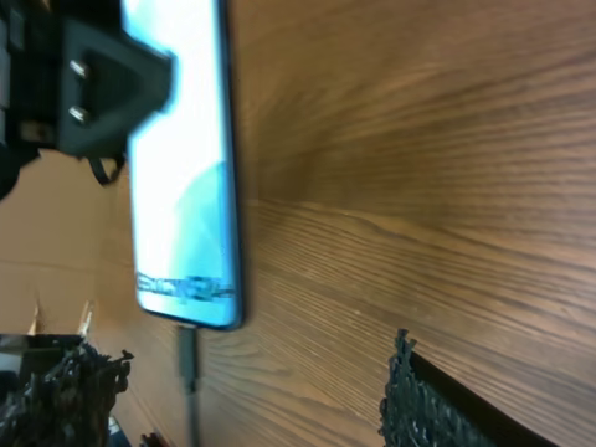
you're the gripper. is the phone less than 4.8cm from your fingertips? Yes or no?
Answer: no
